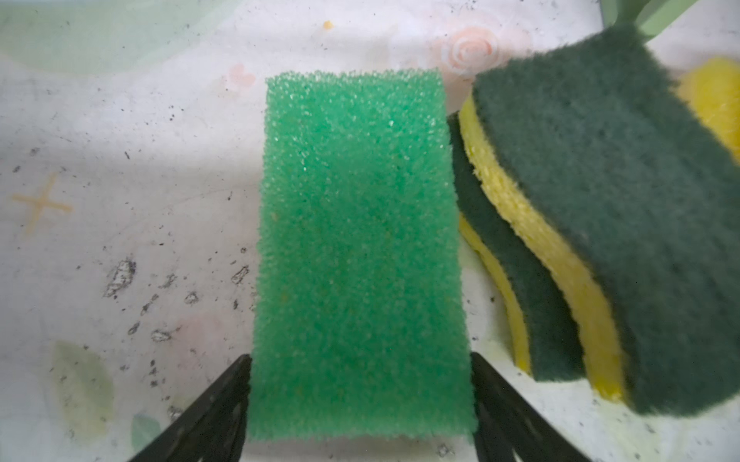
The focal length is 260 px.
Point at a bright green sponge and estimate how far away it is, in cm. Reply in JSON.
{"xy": [360, 240], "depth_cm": 8.3}
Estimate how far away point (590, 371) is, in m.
0.088
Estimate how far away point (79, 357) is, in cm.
11.9
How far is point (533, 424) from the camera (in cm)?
6.3
